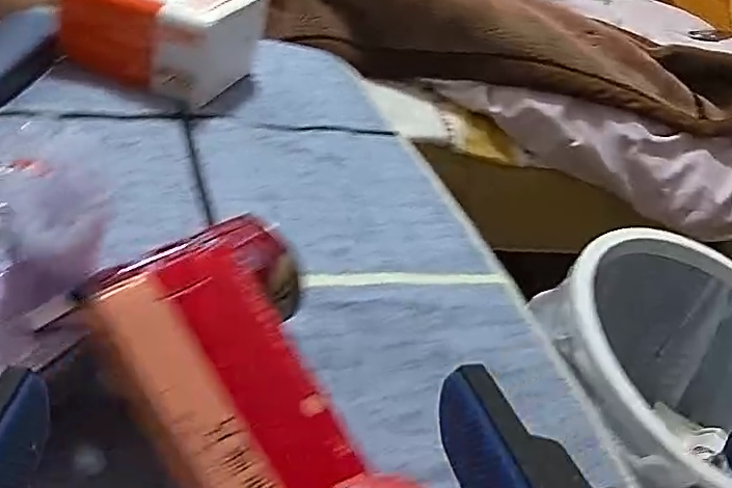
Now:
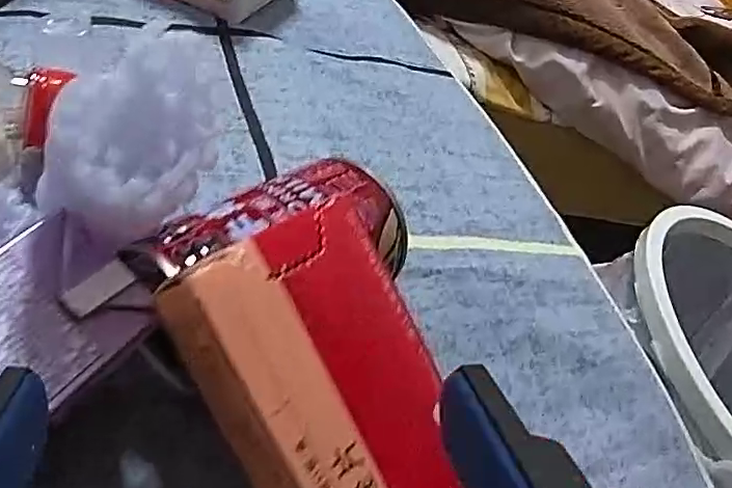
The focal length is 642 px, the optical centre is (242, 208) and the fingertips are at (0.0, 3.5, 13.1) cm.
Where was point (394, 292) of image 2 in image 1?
[266, 314]
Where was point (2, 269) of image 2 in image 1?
out of view
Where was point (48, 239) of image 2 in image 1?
[15, 279]
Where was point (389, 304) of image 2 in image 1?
[260, 322]
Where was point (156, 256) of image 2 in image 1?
[84, 289]
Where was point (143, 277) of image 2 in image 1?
[78, 304]
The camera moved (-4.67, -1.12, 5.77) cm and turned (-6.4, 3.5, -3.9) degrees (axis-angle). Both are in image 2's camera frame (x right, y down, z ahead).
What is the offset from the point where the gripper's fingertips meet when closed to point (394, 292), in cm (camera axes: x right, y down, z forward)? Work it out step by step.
Same point in image 1: (266, 314)
Lens distortion: small
Corrected for the turn = (266, 314) rotated by (6.4, -3.5, 3.9) degrees = (222, 241)
Disparity in x = 222 − 394 = -172 px
Pixels from centre = 222 − 242 = -20 px
Depth = (focal length × move right − pixels from centre × move ahead) / disparity = (642 × (-4.67) − (-20) × 5.77) / (-172) = (-2998.14 − (-115.4)) / (-172) = -2882.74 / (-172) = 16.8 cm
Right of the camera = (x − centre x) × depth / focal length = (394 − 242) × 16.8 / 642 = 4.0 cm
Down from the camera = (y − centre y) × depth / focal length = (292 − 208) × 16.8 / 642 = 2.2 cm
Offset = (right, down, depth) − fingertips = (4.0, 2.2, 16.8) − (0.0, 3.5, 13.1) = (4.0, -1.3, 3.7) cm
Between the fingers? no
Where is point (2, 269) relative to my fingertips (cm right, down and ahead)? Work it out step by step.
Same point in image 1: out of view, so can't triangulate
Depth by eye ≈ 13.1 cm
Right of the camera ≈ -5.2 cm
Down from the camera ≈ 1.3 cm
Offset = (right, down, depth) − fingertips = (-5.2, 1.3, 13.1) − (0.0, 3.5, 13.1) = (-5.2, -2.2, 0.0) cm
Between the fingers? no
